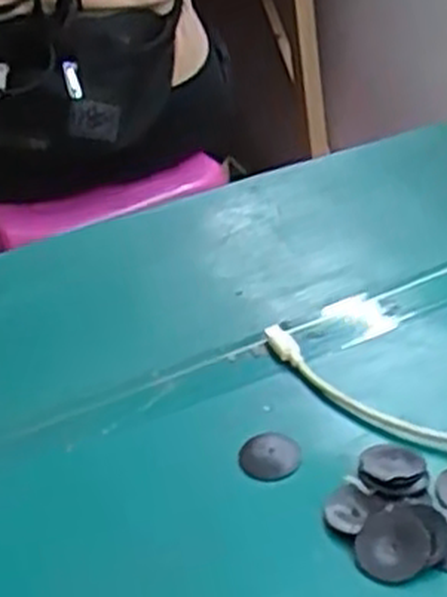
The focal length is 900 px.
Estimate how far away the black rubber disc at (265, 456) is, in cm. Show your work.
Edges: (238, 456), (301, 456)
Physical size ≈ 2.8 cm
Size in pixels = 301 − 238 = 63 px
Depth = focal length × physical size / size in pixels = 900 × 2.8 / 63 = 40.0 cm
